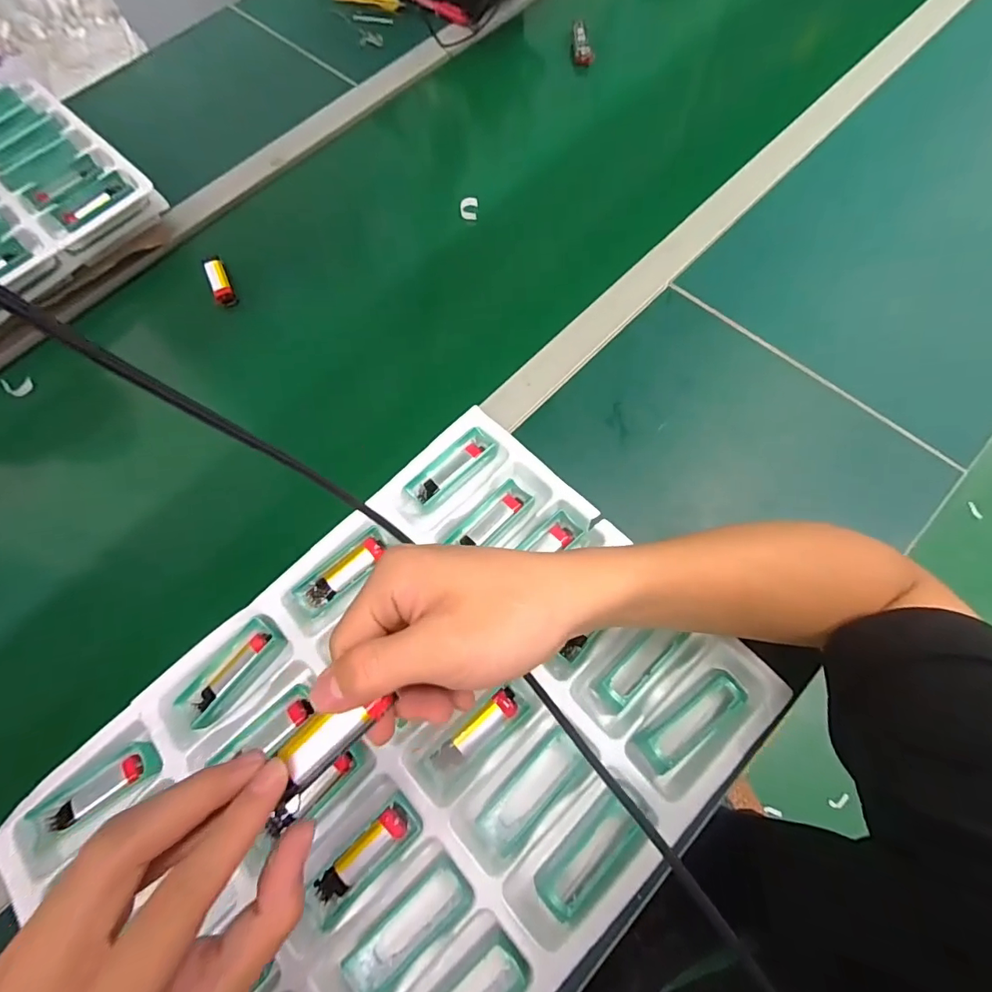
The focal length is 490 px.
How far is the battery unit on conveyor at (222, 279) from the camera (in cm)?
52.1
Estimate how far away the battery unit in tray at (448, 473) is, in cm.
41.2
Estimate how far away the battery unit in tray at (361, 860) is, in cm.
31.9
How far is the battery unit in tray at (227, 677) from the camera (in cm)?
36.5
